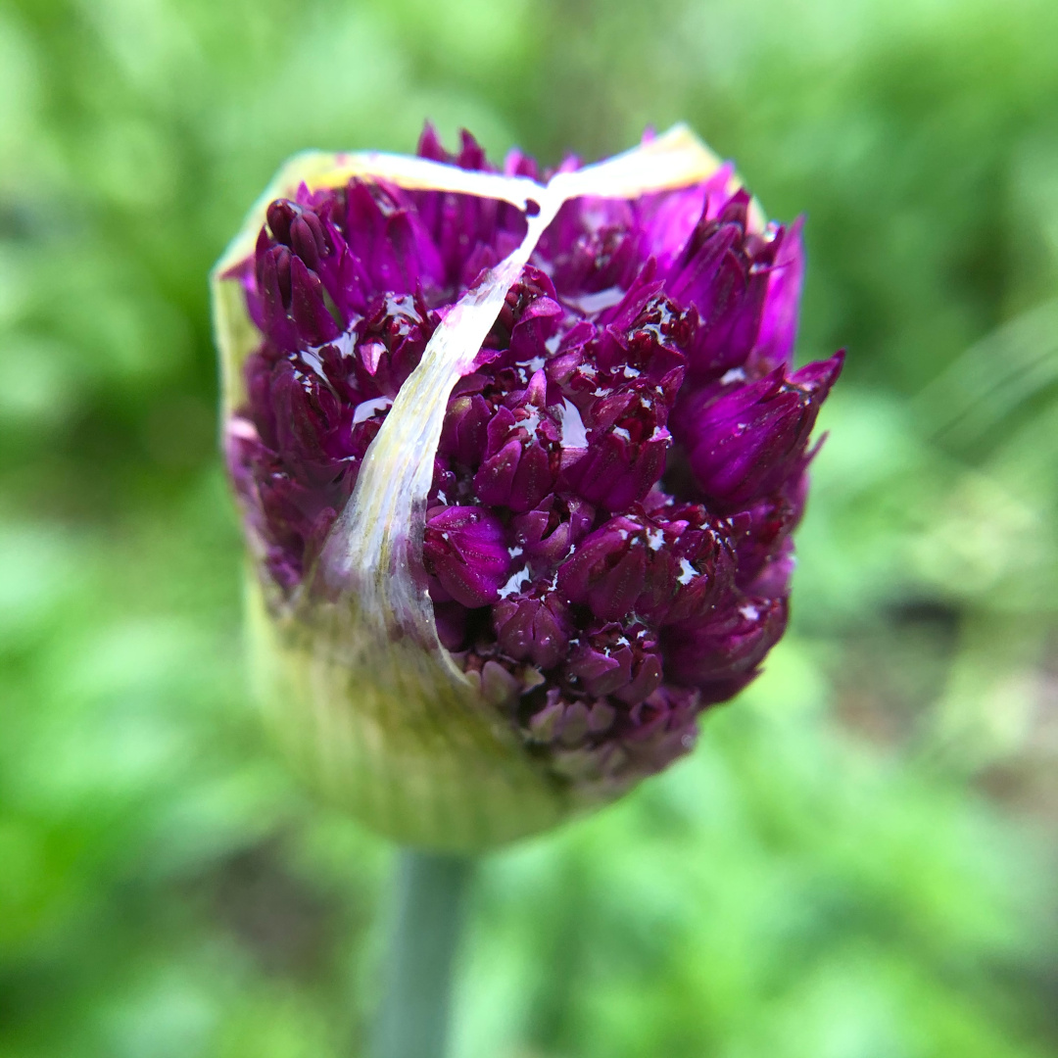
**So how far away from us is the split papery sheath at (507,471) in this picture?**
8.5 centimetres.

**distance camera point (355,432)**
8.8 centimetres.

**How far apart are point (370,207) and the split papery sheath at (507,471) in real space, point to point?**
1.9 centimetres.

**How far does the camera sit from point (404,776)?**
9.5 centimetres.

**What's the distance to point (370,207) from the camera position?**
9.2 centimetres.

